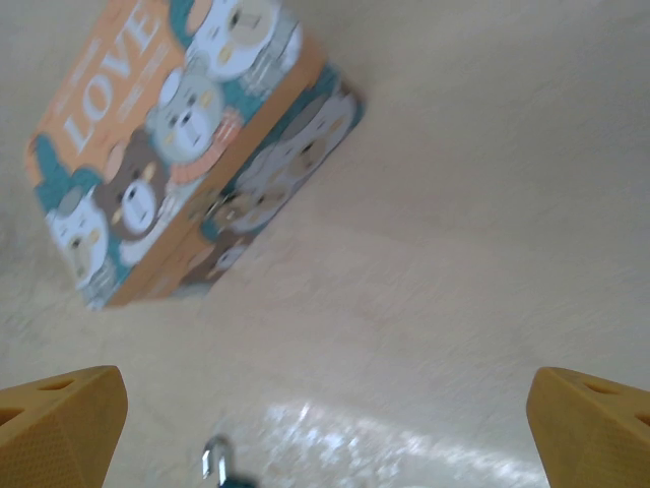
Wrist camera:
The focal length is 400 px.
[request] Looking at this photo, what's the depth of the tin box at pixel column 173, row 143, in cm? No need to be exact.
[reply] 18 cm
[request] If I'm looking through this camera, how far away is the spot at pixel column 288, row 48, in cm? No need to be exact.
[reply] 16 cm
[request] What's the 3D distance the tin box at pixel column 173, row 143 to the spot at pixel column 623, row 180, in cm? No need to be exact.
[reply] 19 cm
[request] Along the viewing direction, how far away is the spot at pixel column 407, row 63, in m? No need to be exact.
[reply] 0.21 m
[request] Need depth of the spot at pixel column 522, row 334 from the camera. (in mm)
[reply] 177 mm
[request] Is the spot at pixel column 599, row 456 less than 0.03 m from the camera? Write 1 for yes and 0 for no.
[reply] 0
